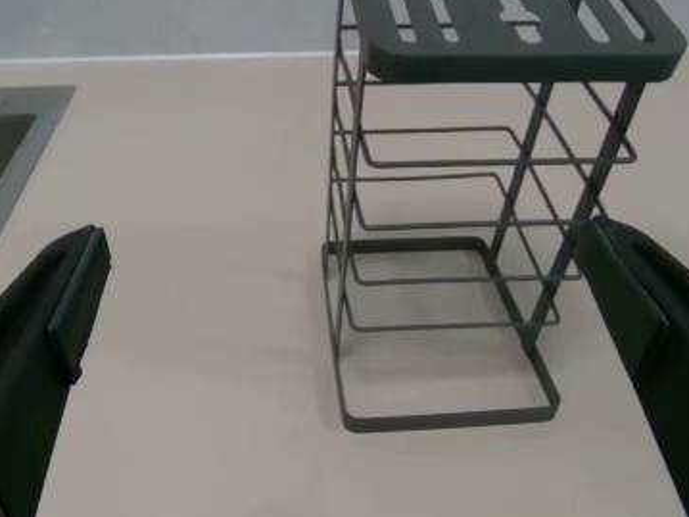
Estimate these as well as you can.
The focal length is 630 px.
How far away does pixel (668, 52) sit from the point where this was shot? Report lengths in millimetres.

225

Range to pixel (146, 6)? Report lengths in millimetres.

701

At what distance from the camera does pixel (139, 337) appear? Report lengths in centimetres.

39.5

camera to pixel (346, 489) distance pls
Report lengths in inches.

12.6

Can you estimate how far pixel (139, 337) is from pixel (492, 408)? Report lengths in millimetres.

220

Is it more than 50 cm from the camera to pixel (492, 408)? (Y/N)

N

